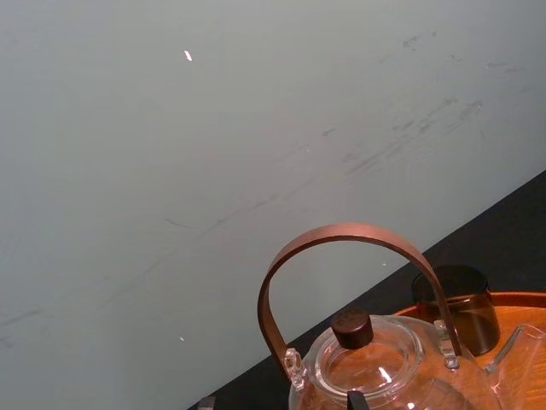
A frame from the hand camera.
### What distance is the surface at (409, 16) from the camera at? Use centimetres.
43.5

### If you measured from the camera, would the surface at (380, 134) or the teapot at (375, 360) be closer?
teapot at (375, 360)

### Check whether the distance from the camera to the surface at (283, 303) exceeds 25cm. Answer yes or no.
Yes

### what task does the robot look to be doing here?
Possibly reaching for a teapot

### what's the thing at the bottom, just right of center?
It's a clear glass teapot with a brown arched handle.

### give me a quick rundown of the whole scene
A clear glass teapot with a copper-brown arched handle and a dark lid knob sits at the bottom of the view, with a dark amber glass cup behind it and an orange tray at the right. They're on a black surface next to a plain pale grey wall with scuff marks. The camera is tilted, so the wall's bottom edge runs diagonally.

